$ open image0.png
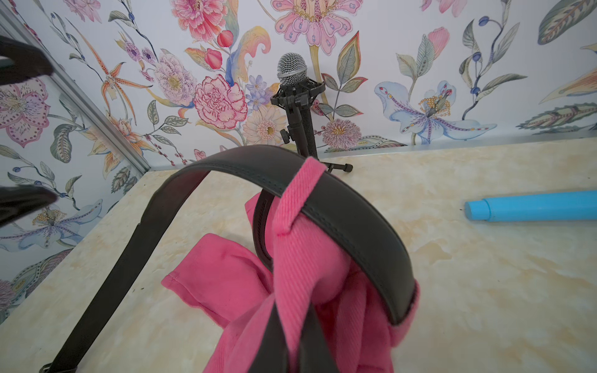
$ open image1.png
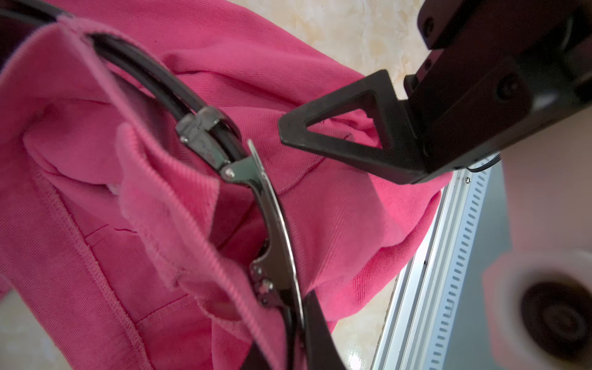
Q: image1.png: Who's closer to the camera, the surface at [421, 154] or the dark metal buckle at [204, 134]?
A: dark metal buckle at [204, 134]
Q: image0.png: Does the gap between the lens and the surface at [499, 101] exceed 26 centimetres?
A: Yes.
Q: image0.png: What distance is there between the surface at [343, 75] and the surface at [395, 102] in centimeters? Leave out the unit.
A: 11.7
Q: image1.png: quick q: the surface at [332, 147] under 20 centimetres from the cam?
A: Yes.
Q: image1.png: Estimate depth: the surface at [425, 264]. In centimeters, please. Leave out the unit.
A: 32.2
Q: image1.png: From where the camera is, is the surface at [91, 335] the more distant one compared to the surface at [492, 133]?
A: Yes.
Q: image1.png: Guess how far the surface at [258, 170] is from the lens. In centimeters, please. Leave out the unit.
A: 8.6
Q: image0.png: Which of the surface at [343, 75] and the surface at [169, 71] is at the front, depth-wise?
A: surface at [343, 75]
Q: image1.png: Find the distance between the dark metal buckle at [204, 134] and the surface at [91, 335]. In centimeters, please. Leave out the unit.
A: 20.9
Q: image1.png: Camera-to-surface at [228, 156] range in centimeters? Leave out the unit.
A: 8.5
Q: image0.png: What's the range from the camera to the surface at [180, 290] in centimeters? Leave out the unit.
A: 35.0
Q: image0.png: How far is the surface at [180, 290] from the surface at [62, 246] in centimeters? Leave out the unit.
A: 52.4
